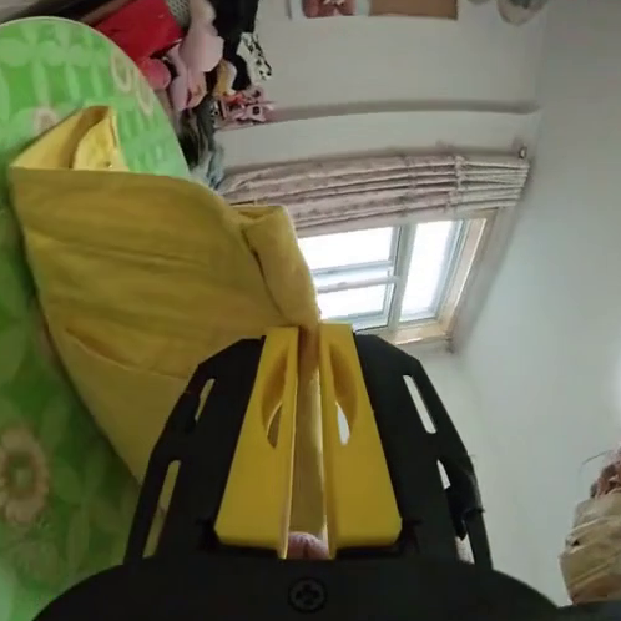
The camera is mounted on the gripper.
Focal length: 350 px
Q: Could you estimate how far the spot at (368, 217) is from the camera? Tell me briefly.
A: The spot at (368, 217) has a depth from the camera of 2508 mm.
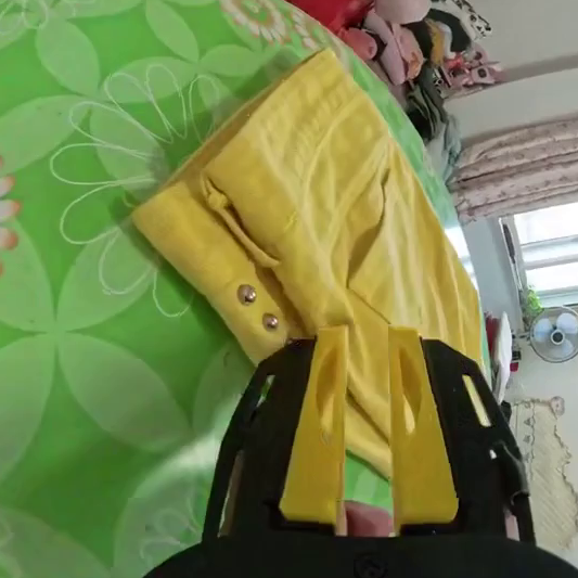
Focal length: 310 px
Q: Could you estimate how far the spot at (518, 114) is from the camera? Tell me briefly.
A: The spot at (518, 114) has a depth from the camera of 1260 mm.
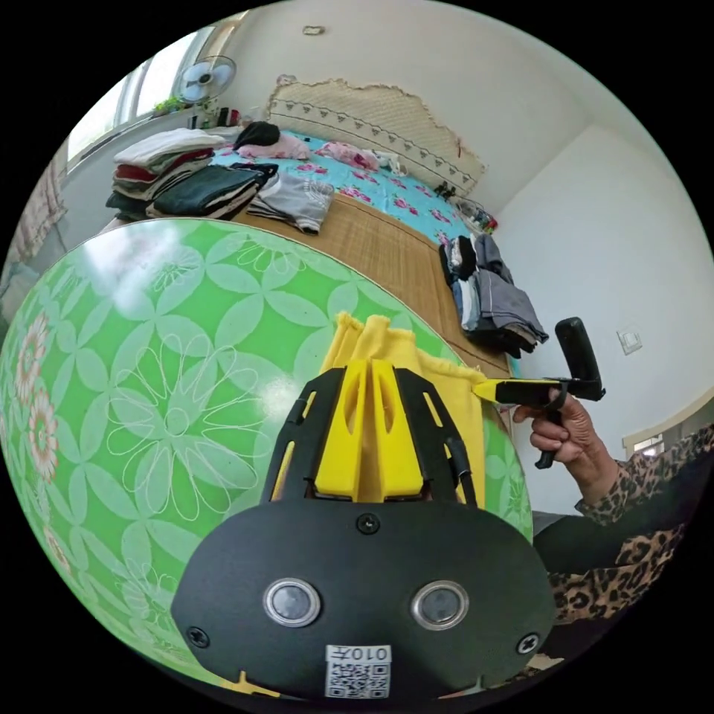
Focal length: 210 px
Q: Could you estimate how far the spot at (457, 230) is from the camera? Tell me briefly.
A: The spot at (457, 230) has a depth from the camera of 1317 mm.
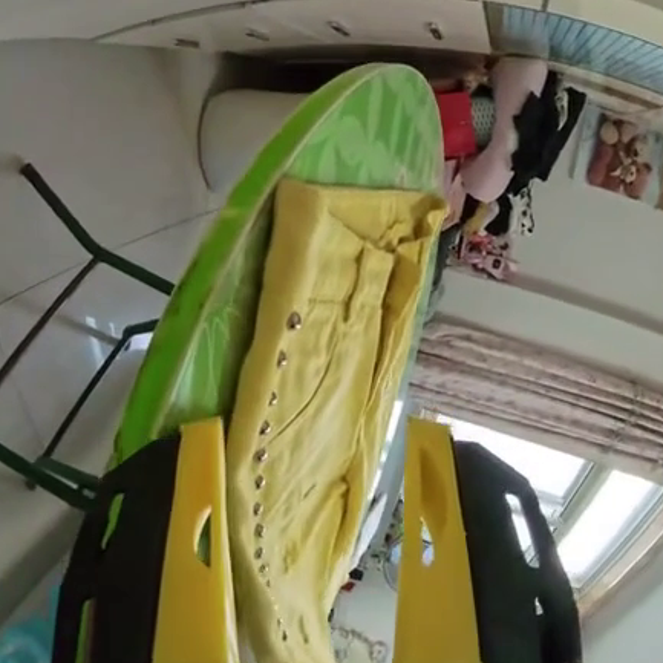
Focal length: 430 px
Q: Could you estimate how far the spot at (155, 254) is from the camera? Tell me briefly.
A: The spot at (155, 254) has a depth from the camera of 1338 mm.
